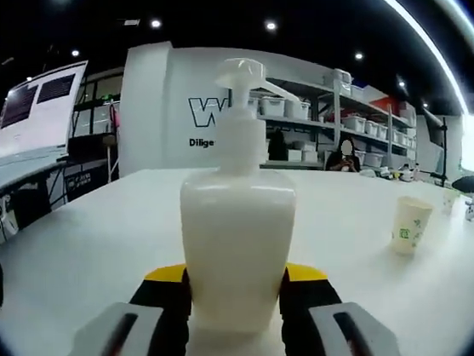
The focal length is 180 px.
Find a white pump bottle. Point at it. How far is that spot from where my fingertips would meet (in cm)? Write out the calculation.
Where the fingertips would meet: at (233, 257), depth ≈ 12.4 cm
White pump bottle: at (238, 205), depth ≈ 7.7 cm
Forward = object depth - fingertip depth = 7.7 - 12.4 = -4.7 cm
Right of the fingertips ≈ 0.3 cm
Down from the fingertips ≈ -4.3 cm
Distance = √(forward² + right² + down²) = √((-4.7)² + 0.3² + (-4.3)²) = 6.4 cm
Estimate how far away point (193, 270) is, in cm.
8.7
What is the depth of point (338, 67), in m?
2.78
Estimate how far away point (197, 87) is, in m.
2.59
